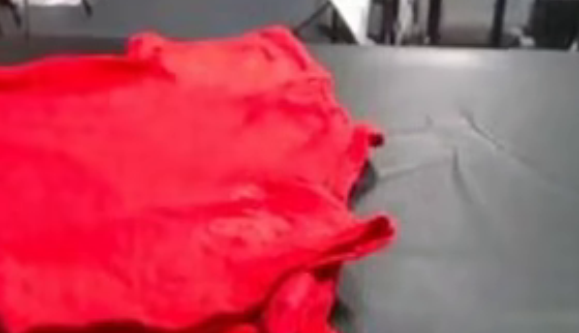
Question: Quick one: how much further out is the point at x=575, y=104 than the point at x=222, y=180? Report lengths in cm. Reply in plain English.
Answer: The difference in camera distance, the point at x=575, y=104 minus the point at x=222, y=180, is 12.6 centimetres.

Question: Quick one: how much further out is the point at x=25, y=40 than the point at x=164, y=145? Report lengths in cm. Reply in plain English.
Answer: The difference in camera distance, the point at x=25, y=40 minus the point at x=164, y=145, is 21.9 centimetres.

Question: Quick one: how much further out is the point at x=123, y=110 than the point at x=319, y=193? Report lengths in cm. Reply in plain English.
Answer: The difference in camera distance, the point at x=123, y=110 minus the point at x=319, y=193, is 13.3 centimetres.

Question: depth from camera for the point at x=133, y=197
Report lengths in cm. Reply in plain English.
Answer: The point at x=133, y=197 has a depth from the camera of 33.5 centimetres.

Question: How far is the point at x=164, y=145 away from the point at x=133, y=197? Report lengths in cm. Reply in plain English.
Answer: The distance from the point at x=164, y=145 to the point at x=133, y=197 is 6.9 centimetres.

